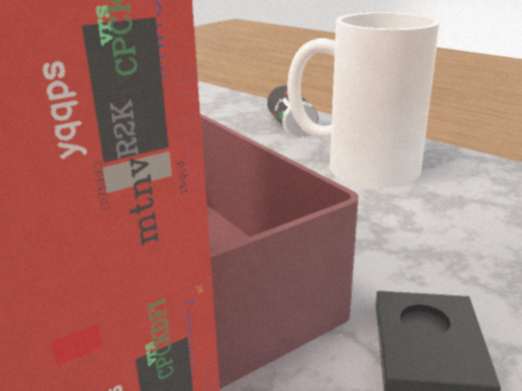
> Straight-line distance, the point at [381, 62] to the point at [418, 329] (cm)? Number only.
18.6
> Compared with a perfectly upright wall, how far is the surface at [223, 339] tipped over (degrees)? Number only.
0
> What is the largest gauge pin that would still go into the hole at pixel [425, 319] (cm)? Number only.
2.3
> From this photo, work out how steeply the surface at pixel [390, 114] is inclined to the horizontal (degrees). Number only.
90
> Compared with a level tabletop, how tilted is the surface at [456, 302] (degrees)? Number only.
0
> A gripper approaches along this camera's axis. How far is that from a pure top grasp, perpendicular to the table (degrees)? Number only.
63
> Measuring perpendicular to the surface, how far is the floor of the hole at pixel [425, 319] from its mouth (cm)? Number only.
0.4
